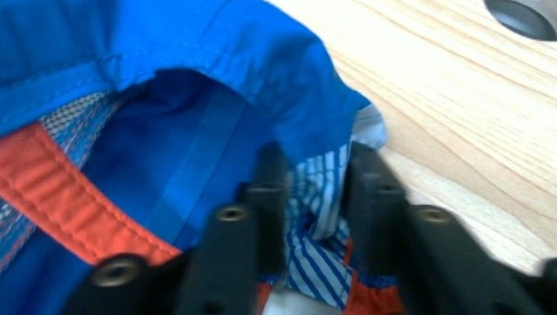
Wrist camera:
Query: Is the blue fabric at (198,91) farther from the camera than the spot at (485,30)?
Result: no
